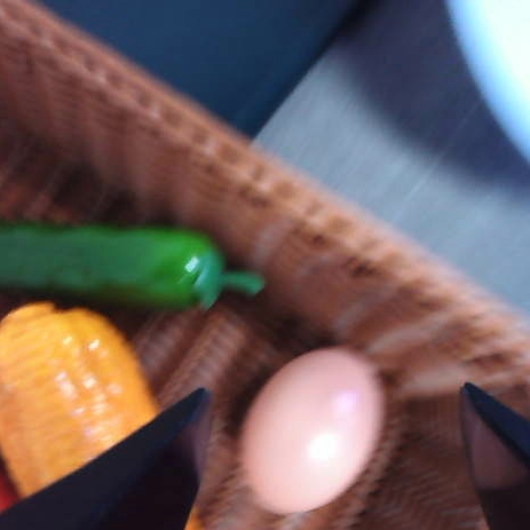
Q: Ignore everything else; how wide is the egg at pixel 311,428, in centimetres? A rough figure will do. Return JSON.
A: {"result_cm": 4}
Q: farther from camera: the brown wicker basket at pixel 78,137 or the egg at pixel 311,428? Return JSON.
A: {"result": "brown wicker basket"}
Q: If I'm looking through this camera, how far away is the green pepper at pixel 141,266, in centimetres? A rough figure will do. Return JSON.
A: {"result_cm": 18}
